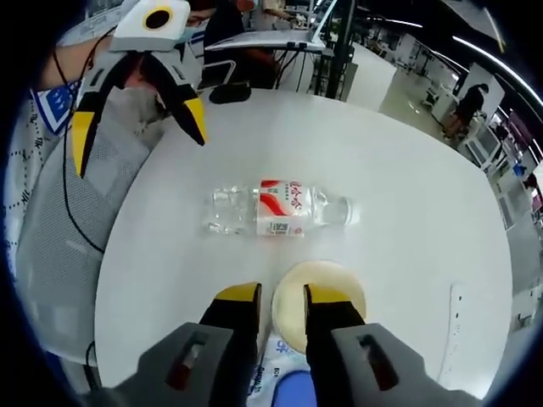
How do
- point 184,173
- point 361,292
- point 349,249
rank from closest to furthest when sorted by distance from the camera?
point 361,292 → point 349,249 → point 184,173

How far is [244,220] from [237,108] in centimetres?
27.2

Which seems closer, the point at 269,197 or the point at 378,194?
the point at 269,197

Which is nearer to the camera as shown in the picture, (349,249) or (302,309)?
(302,309)

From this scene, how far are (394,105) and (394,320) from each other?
3171 mm

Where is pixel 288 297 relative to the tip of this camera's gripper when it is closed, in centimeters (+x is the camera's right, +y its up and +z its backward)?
(-0.6, -0.5, 2.0)

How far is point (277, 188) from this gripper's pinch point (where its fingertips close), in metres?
0.089

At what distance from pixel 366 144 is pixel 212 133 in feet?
0.980

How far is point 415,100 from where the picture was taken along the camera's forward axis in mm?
2552

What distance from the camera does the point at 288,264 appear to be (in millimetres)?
196

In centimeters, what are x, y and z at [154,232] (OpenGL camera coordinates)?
(-17.0, -3.6, -19.9)

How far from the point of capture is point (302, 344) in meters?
0.092

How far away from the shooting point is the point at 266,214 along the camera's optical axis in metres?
0.168

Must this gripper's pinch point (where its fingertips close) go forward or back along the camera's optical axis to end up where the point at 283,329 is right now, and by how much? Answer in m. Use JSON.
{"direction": "back", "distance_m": 0.031}

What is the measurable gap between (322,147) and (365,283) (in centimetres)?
22.6

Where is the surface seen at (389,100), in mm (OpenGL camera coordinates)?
(1834, 1771, -2189)

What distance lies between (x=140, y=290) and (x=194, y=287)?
8.4 centimetres

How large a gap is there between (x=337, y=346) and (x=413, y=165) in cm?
39.7

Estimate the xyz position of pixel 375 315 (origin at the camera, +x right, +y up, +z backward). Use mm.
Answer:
(118, -134, -166)

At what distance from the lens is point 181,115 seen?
137mm

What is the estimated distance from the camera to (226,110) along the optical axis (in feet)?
1.113

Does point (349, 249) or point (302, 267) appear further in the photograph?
point (349, 249)

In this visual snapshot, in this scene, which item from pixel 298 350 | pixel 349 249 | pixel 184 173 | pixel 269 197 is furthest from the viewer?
pixel 184 173

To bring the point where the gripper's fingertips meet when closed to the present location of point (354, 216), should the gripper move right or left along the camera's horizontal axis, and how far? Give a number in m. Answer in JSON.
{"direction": "right", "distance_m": 0.073}

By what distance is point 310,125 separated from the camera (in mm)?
327

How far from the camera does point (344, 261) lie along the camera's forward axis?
0.200 metres

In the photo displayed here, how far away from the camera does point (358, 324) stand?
6.3cm
